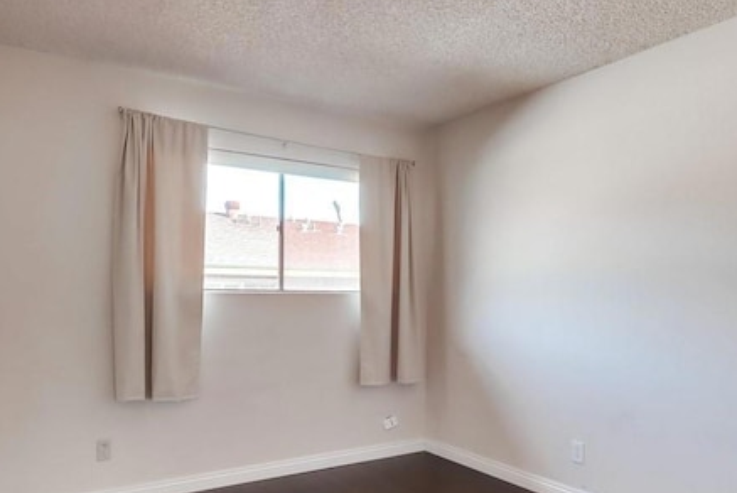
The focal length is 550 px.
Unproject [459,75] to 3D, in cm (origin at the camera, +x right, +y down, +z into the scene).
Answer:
(54, -101, 337)

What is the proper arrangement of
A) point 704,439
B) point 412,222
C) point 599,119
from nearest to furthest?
point 704,439
point 599,119
point 412,222

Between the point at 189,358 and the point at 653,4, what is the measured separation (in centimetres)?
299

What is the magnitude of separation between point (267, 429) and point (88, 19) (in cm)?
253

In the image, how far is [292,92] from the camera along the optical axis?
3.61 metres

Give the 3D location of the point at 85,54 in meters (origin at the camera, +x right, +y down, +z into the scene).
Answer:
(-1.54, -1.03, 3.06)

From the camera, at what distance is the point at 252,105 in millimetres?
3678

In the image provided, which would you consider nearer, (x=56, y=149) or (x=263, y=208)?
(x=56, y=149)

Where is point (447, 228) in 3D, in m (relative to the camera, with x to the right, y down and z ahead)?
(0.60, -0.13, 4.22)

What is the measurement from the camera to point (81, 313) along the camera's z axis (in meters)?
3.00

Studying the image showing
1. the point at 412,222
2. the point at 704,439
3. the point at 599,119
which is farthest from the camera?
the point at 412,222

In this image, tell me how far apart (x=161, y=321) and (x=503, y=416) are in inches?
89.6

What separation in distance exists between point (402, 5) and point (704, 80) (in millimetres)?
1506

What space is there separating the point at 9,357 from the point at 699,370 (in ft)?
11.4

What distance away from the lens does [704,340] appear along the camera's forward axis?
264cm

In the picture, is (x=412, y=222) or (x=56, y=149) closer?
(x=56, y=149)

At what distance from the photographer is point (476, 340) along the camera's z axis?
3.89 meters

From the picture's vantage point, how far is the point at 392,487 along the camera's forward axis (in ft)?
11.1

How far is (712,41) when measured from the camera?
274 centimetres

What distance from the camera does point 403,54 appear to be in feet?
10.1

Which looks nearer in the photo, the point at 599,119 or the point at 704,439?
the point at 704,439

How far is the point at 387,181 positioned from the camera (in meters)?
4.15

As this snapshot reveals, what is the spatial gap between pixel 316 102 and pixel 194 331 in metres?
1.72
